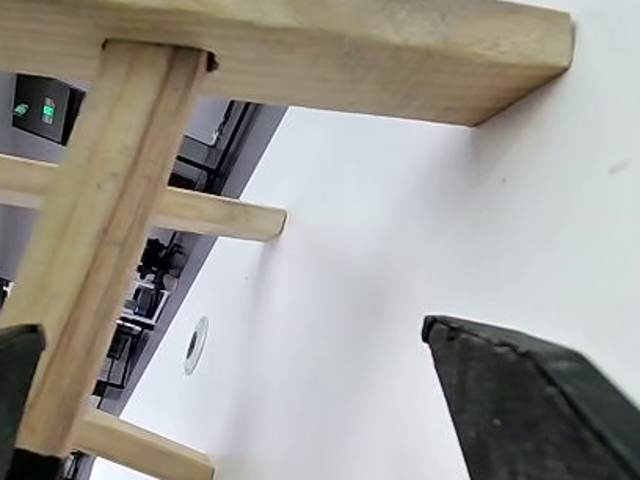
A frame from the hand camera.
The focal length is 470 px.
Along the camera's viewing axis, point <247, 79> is 14.4 cm out.
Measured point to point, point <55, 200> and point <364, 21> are 9.2 cm apart.
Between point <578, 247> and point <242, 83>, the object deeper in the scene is point <242, 83>.
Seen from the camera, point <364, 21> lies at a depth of 13.2 cm.
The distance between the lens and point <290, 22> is 12.7 cm.
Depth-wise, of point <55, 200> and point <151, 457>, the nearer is point <55, 200>.
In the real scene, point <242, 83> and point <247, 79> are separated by 0.2 cm, point to point.
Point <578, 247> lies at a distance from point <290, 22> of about 8.8 cm.
